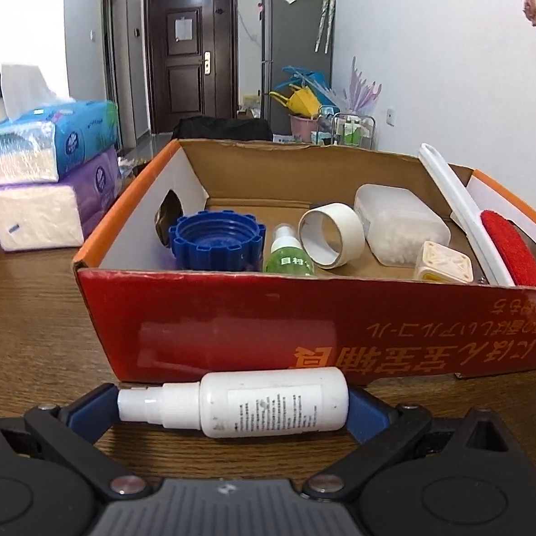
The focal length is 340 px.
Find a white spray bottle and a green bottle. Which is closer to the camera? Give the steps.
White spray bottle: at (253, 402), depth ≈ 12.4 cm
Green bottle: at (287, 256), depth ≈ 20.8 cm
Depths: 12.4 < 20.8
Closer to the camera: white spray bottle
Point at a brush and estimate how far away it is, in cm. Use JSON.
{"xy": [512, 245], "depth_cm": 18.9}
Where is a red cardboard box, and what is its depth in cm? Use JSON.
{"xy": [321, 335], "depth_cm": 13.5}
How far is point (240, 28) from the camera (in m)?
3.204
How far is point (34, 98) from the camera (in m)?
0.237
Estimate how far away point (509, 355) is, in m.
0.144
